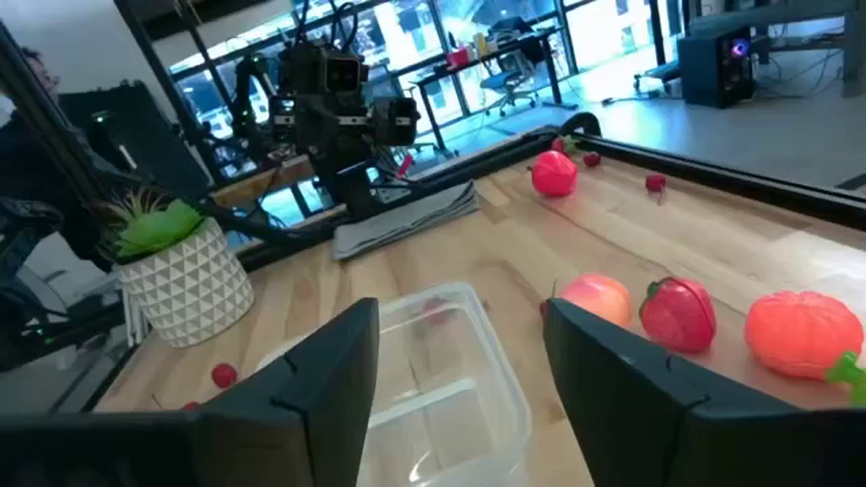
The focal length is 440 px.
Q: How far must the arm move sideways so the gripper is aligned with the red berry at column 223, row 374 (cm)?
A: 22 cm to the left
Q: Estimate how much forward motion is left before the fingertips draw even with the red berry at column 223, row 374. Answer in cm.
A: 27 cm
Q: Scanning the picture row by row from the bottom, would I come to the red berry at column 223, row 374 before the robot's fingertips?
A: yes
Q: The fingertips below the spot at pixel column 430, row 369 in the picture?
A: no
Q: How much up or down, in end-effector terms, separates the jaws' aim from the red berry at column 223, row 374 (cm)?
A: 22 cm down
